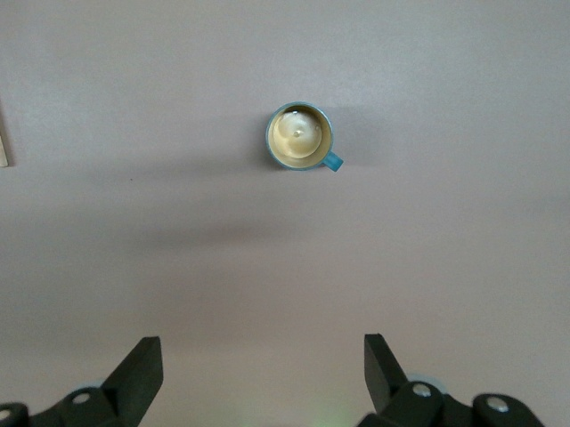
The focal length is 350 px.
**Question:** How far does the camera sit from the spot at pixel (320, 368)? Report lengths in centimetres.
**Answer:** 62.2

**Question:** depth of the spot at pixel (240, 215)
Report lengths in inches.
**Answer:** 21.5

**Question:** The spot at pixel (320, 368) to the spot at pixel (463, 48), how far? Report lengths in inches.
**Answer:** 22.2

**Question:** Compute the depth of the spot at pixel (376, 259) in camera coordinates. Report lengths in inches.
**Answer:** 22.2

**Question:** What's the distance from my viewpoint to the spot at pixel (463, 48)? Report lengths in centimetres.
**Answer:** 47.5

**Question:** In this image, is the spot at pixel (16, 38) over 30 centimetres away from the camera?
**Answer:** Yep

